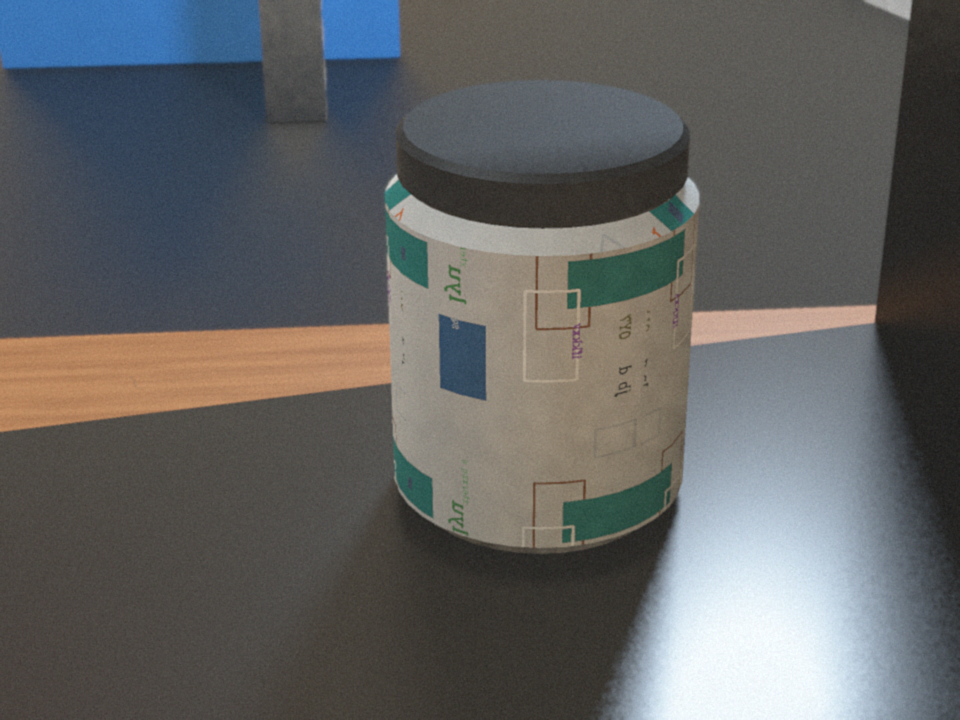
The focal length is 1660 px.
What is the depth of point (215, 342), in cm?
61.6
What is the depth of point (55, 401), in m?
0.576
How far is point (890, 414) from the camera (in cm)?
53.6
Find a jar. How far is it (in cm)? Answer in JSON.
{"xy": [540, 311], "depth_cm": 42.4}
